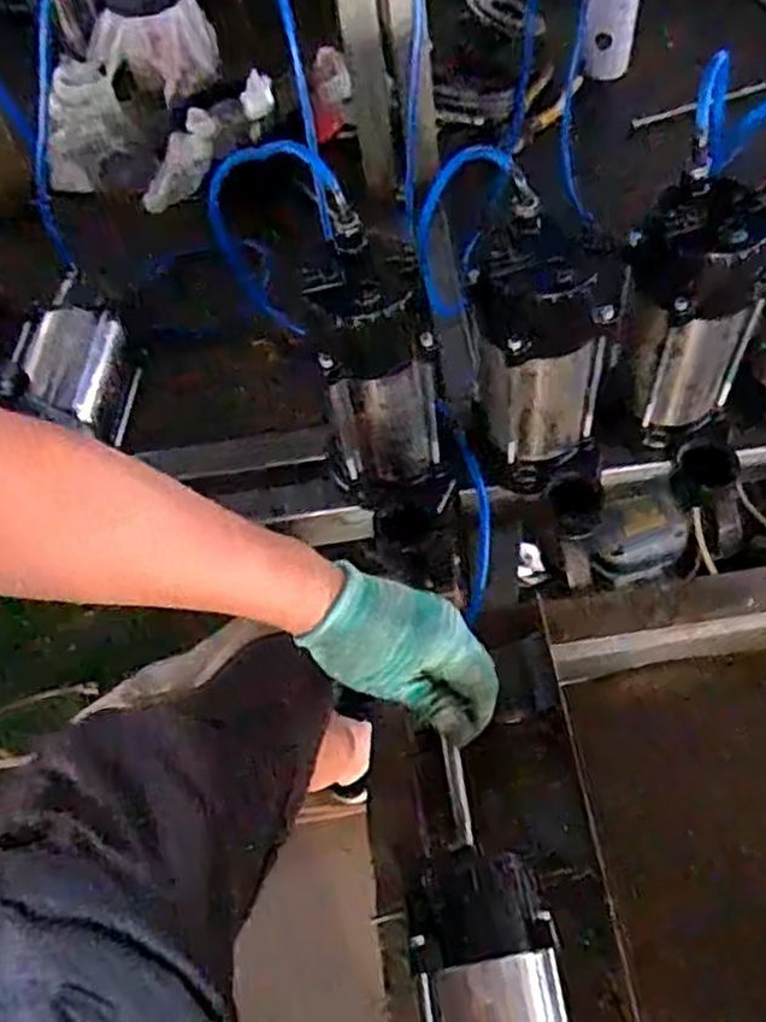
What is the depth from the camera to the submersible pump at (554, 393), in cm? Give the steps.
Edges: (588, 231), (558, 532)
Physical size across the view ≈ 25.2 cm
Size in pixels = √((588 - 558)² + (532 - 231)²) = 302 px
Focal length ≈ 820 px
Distance = focal length × physical size / size in pixels = 820 × 25.2 / 302 = 68.4 cm
